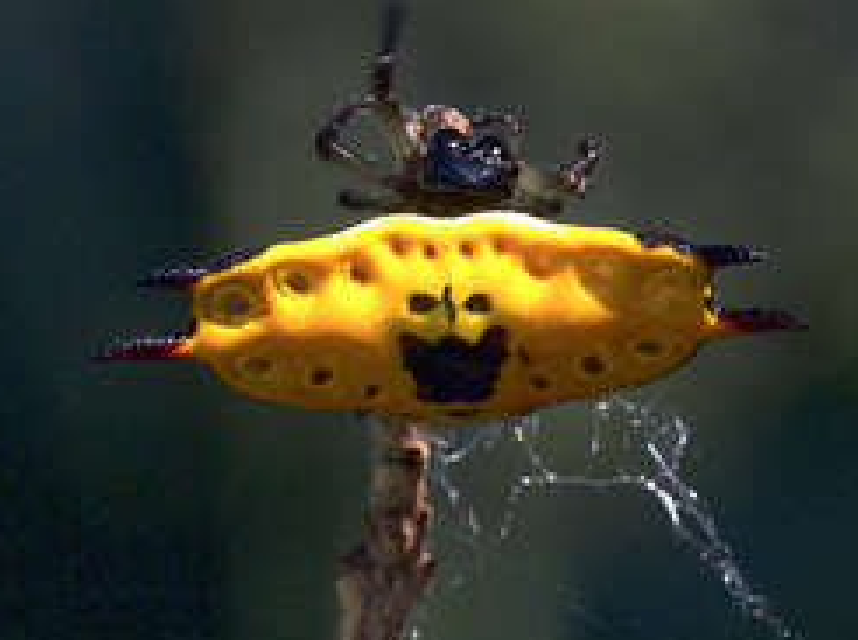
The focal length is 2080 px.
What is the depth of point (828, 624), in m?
0.054
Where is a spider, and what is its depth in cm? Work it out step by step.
Location: (450, 278)
Opposite edges: (148, 278), (800, 326)
Size in pixels = √((800 - 148)² + (326 - 278)²) = 654 px
Real size ≈ 1.1 cm
Distance = focal length · real size / size in pixels = 2080 · 1.1 / 654 = 3.5 cm
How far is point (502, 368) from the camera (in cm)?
3.7
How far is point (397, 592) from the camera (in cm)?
4.1
